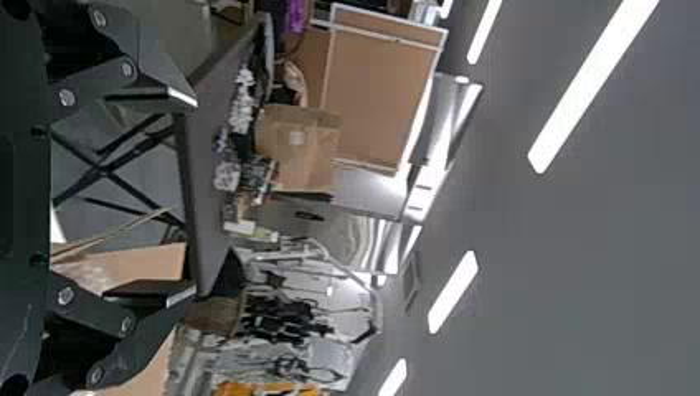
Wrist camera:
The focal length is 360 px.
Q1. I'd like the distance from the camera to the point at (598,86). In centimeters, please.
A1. 226.9 cm

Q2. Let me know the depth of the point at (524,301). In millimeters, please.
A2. 2826 mm

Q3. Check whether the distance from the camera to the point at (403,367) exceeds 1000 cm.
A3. no

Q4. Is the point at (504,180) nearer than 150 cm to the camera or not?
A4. no

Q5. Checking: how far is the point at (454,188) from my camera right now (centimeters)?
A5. 460.5 cm

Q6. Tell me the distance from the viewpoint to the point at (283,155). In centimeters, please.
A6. 149.7 cm

